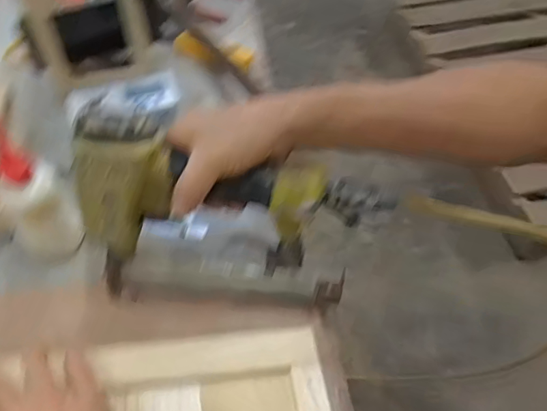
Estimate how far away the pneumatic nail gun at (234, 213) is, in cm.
42.3
